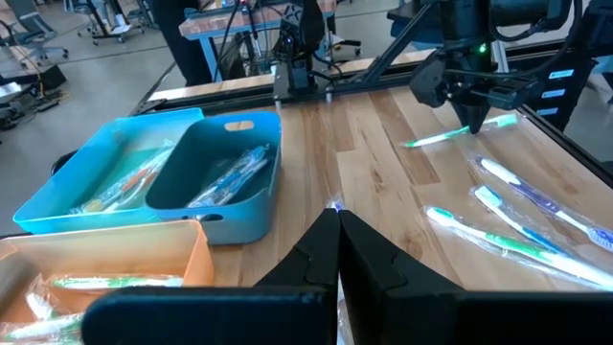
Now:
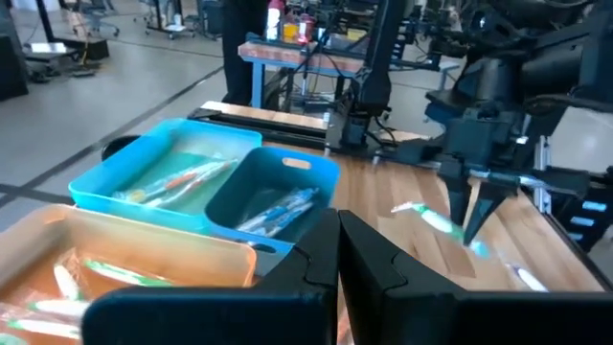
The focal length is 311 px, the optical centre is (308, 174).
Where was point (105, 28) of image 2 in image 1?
[52, 52]
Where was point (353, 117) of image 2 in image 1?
[294, 61]
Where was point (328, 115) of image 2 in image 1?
[274, 68]
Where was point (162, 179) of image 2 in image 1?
[116, 183]
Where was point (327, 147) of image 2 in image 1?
[276, 100]
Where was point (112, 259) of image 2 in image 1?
[79, 272]
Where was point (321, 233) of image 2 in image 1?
on the gripper
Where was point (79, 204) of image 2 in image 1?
[33, 231]
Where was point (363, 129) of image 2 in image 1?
[306, 71]
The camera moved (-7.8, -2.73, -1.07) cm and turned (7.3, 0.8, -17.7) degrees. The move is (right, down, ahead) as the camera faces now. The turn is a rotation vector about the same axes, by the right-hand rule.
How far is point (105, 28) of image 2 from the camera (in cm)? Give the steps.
Match in image 1: (52, 52)
Lens distortion: small
Without the rotation = (52, 52) rotated by (-7.3, -0.8, 17.7) degrees = (100, 26)
Disparity in x = 100 - 105 = -5 px, too small to triangulate
Depth by eye ≈ 503.7 cm
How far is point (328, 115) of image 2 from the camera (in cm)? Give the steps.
Match in image 1: (274, 68)
Lens distortion: small
Without the rotation = (274, 68) rotated by (-7.3, -0.8, 17.7) degrees = (298, 104)
Disparity in x = 298 - 328 = -30 px
Pixels from centre = 298 - 308 = -10 px
Depth = (focal length * move right - pixels from centre * move ahead) / disparity = (311 * (-7.8) - (-10) * (-1.07)) / (-30) = (-2425.8 - 10.7) / (-30) = -2436.5 / (-30) = 81.2 cm
